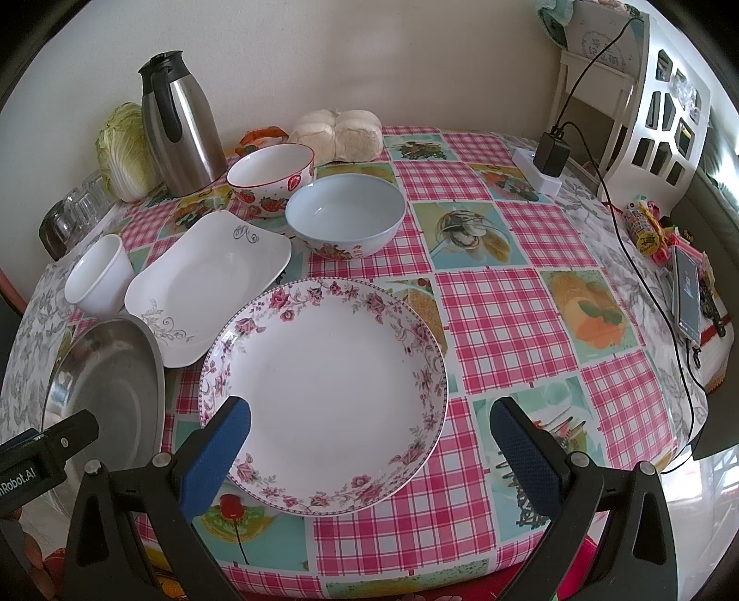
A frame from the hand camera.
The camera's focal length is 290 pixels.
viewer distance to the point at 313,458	7 in
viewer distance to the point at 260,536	6 in
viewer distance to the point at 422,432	7 in
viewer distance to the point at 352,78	17 in
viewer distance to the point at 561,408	8 in
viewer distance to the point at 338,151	15 in
